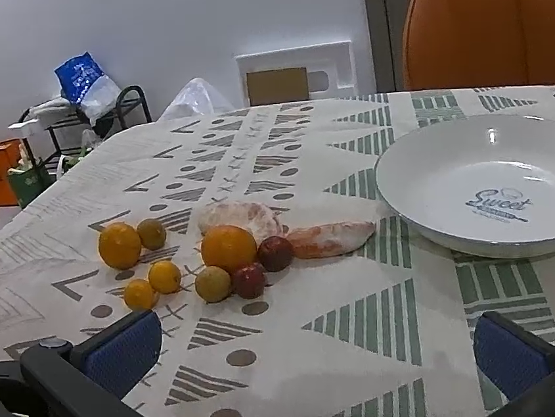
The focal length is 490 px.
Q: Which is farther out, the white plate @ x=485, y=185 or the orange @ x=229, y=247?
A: white plate
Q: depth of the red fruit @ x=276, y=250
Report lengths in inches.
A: 14.0
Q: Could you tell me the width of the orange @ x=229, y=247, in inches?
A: 1.6
